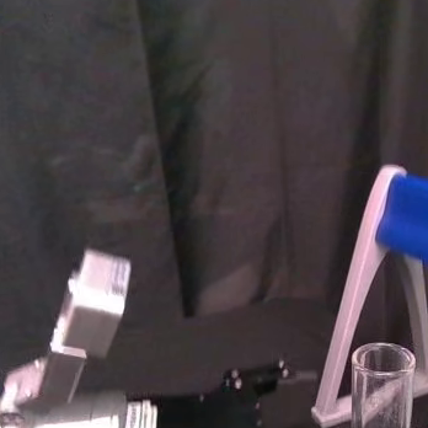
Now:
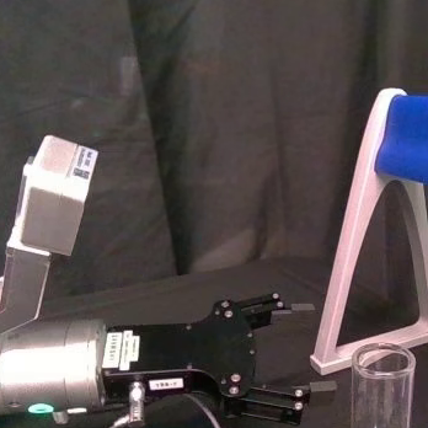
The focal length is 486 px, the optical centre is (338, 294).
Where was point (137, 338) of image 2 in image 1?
[154, 410]
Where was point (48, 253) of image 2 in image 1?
[85, 356]
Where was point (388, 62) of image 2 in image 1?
[389, 117]
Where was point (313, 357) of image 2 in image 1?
[314, 409]
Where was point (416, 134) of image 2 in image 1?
[414, 214]
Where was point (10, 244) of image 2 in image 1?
[53, 346]
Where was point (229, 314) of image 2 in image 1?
[238, 384]
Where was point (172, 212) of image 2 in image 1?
[182, 258]
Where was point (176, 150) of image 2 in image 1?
[187, 201]
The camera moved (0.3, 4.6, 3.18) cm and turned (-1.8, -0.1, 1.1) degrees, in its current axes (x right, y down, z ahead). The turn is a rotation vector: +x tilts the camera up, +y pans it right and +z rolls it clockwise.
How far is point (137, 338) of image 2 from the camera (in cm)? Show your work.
Same point in image 1: (154, 410)
Lens distortion: small
Corrected for the turn = (154, 410) rotated by (1.8, 0.1, -1.1) degrees = (158, 397)
Shift in y = 397 − 338 = 59 px
Pixels from centre = 397 − 294 = 103 px
Depth = (focal length × move down − pixels from centre × move ahead) ÷ shift = (486 × 4.6 − 103 × 3.18) ÷ 59 = (2235.6 − 327.54) ÷ 59 = 1908.06 ÷ 59 = 32.3 cm
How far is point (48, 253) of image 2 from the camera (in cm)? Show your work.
Same point in image 1: (85, 356)
Lens distortion: small
Corrected for the turn = (85, 356) rotated by (1.8, 0.1, -1.1) degrees = (88, 345)
Shift in y = 345 − 253 = 92 px
Pixels from centre = 345 − 294 = 51 px
Depth = (focal length × move down − pixels from centre × move ahead) ÷ shift = (486 × 4.6 − 51 × 3.18) ÷ 92 = (2235.6 − 162.18) ÷ 92 = 2073.42 ÷ 92 = 22.5 cm
